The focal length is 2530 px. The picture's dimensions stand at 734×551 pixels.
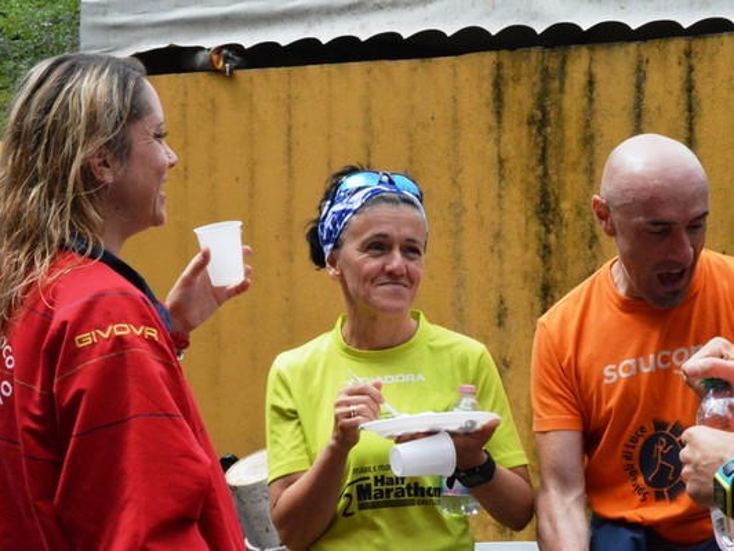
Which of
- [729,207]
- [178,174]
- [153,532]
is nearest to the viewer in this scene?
[153,532]

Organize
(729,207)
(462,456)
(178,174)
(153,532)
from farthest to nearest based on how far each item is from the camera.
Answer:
(178,174), (729,207), (462,456), (153,532)

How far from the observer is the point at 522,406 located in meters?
15.0

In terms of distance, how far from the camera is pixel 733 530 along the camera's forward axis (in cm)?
780

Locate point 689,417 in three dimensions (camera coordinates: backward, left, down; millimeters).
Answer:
(-8345, -1064, 470)

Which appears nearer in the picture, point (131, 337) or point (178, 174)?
point (131, 337)

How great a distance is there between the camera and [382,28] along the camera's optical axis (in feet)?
50.4

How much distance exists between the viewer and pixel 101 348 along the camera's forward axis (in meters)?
5.34

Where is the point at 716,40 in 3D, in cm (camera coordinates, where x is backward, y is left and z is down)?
(-1432, -198, -133)

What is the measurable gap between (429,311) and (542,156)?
125cm

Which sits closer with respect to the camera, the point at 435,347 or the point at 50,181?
the point at 50,181

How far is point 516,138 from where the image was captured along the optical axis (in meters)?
15.1

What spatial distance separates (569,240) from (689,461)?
25.0 ft

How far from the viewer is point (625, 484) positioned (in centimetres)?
846

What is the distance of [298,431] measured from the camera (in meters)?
8.38

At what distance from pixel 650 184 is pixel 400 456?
4.80 feet

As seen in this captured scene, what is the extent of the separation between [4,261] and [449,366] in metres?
2.89

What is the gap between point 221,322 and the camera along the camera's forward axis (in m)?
16.7

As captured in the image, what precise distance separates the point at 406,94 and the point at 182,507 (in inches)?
415

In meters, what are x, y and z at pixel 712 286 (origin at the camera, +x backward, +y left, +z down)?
(-8.58, -1.17, 0.04)

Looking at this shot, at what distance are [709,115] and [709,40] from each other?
423 mm

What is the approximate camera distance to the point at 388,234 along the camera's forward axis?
27.7 feet
